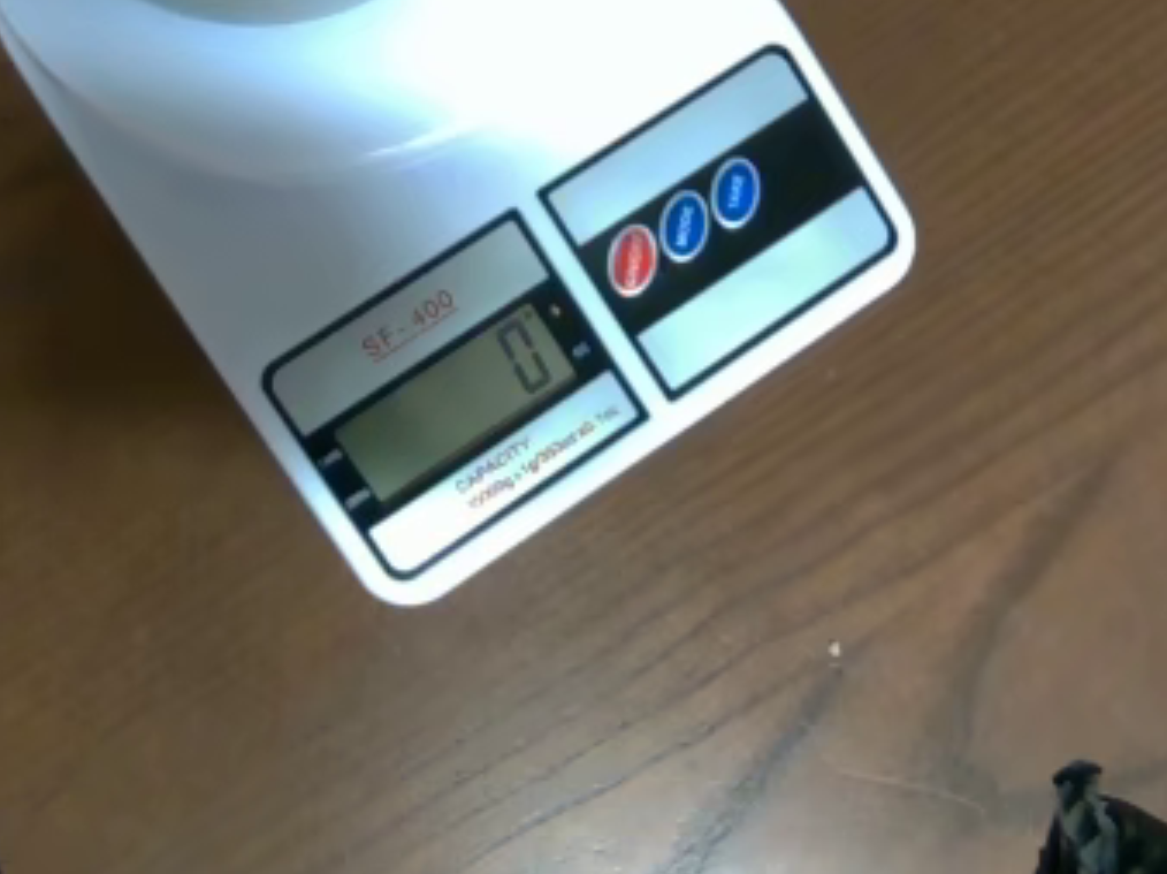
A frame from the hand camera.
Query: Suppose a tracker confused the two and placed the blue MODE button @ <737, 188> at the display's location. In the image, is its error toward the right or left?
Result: left
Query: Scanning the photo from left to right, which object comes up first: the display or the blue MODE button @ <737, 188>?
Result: the display
